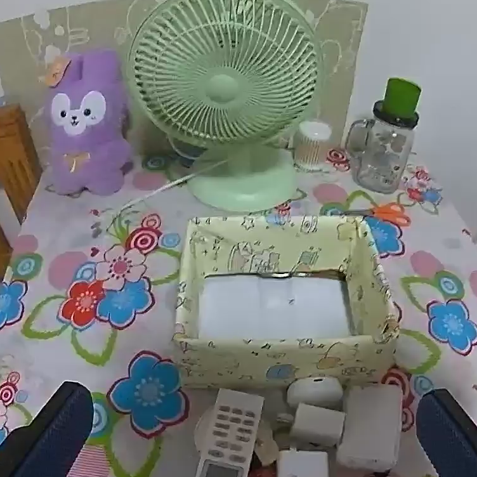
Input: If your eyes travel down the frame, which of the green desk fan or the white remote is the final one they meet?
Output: The white remote.
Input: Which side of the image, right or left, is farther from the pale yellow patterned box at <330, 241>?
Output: Left.
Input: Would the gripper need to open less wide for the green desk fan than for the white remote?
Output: No.
